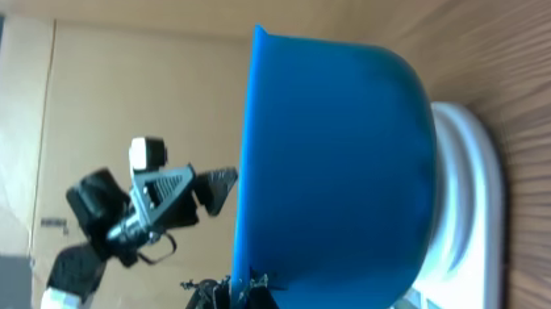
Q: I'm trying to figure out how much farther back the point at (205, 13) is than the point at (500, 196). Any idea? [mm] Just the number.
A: 689
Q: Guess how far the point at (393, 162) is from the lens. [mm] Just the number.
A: 112
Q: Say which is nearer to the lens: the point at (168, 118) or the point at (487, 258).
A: point at (487, 258)
